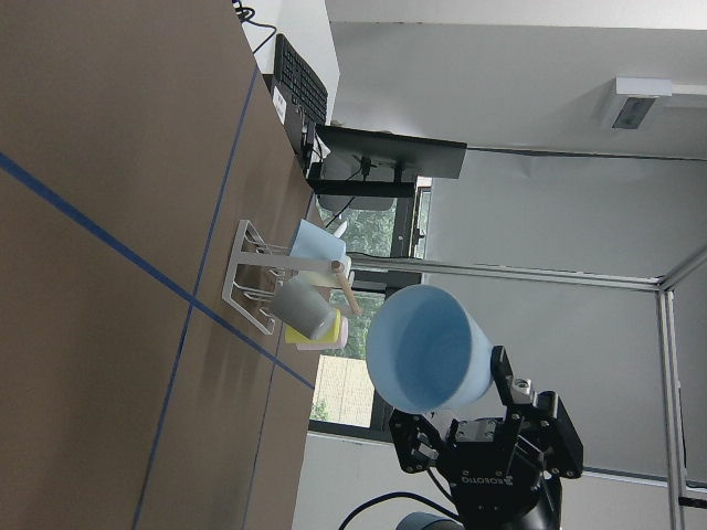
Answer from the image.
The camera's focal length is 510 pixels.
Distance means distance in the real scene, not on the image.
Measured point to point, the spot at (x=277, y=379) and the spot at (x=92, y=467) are 58.1 cm apart.
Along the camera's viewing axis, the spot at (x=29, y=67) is 39.1 cm out.
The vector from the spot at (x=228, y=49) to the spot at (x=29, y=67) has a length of 36.7 cm.
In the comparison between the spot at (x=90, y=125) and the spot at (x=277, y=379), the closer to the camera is the spot at (x=90, y=125).
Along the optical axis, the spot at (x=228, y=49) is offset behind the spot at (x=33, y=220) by 30.8 cm.
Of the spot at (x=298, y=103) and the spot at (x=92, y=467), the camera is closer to the spot at (x=92, y=467).
